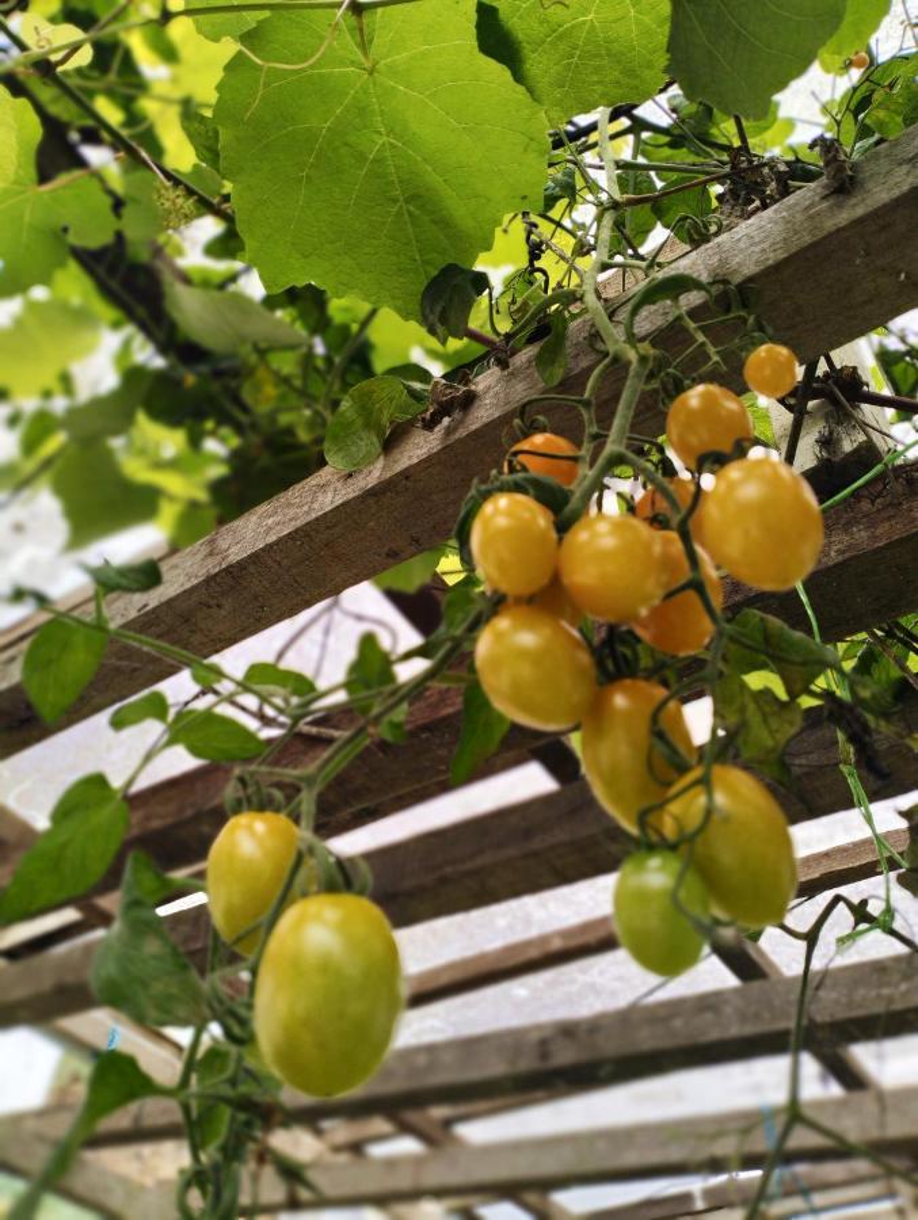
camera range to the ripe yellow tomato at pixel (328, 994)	13 in
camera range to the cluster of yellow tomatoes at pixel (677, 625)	14 in
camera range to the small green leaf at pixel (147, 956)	15 in
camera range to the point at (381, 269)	22 in
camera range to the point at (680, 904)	12 in
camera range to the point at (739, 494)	13 in
